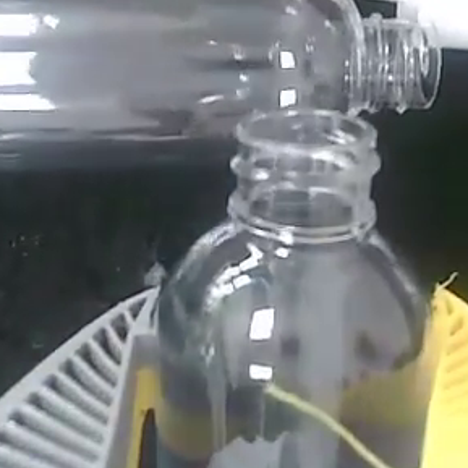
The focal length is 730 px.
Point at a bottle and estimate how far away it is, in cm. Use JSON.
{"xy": [293, 300], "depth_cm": 10.5}
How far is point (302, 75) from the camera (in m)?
0.134
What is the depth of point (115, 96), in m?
0.133
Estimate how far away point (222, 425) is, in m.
0.106
